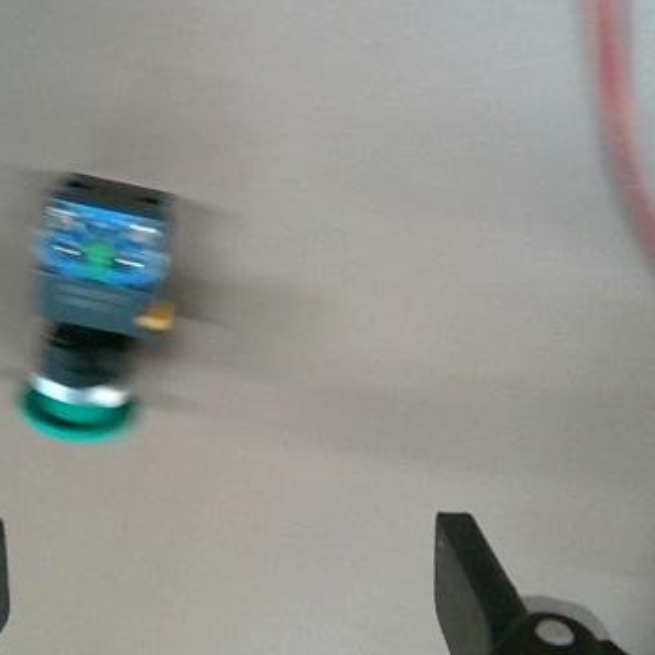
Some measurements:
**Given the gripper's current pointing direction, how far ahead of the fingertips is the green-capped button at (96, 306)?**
5.6 centimeters.

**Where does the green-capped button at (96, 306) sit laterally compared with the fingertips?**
Left by 4.2 centimeters.

